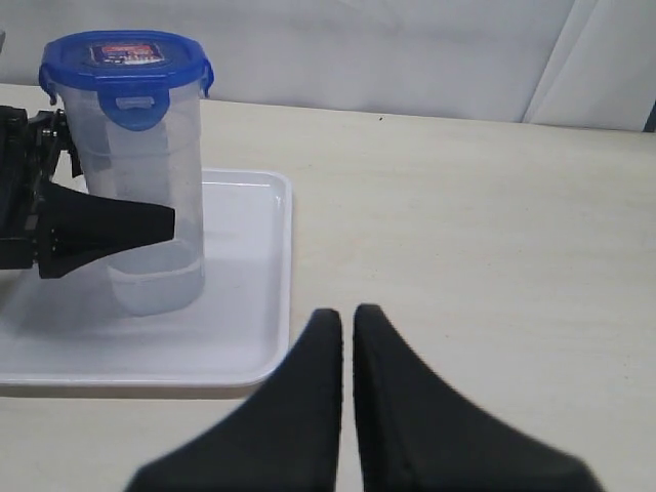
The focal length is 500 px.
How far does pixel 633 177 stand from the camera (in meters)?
0.621

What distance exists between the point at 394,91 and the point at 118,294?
1.538 ft

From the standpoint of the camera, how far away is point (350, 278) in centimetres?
41.8

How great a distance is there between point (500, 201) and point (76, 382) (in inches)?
16.92

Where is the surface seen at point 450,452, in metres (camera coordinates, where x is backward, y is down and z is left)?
(-0.058, 0.026, -0.014)

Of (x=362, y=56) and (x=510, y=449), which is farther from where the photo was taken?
(x=362, y=56)

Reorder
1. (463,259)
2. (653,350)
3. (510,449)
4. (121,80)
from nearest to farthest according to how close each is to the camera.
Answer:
(510,449) → (121,80) → (653,350) → (463,259)

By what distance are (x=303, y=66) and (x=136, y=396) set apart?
0.487 metres

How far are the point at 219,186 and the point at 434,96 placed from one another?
341 mm

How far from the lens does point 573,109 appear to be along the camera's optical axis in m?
0.700

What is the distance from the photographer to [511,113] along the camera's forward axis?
711mm

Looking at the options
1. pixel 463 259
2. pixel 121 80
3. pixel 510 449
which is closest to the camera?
pixel 510 449

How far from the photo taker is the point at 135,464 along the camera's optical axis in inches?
11.10

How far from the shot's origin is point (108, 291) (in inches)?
15.18

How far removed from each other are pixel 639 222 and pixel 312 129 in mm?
387

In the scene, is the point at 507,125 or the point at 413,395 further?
the point at 507,125

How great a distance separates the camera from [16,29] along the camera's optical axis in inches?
25.95

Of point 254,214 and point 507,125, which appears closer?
point 254,214

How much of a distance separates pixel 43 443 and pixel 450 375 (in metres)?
0.251

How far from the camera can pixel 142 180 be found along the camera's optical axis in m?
0.298

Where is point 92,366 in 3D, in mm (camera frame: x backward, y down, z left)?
(-330, 90, 152)

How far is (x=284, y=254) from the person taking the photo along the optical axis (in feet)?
1.387

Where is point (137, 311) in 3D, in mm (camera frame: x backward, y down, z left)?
(-370, 61, 138)
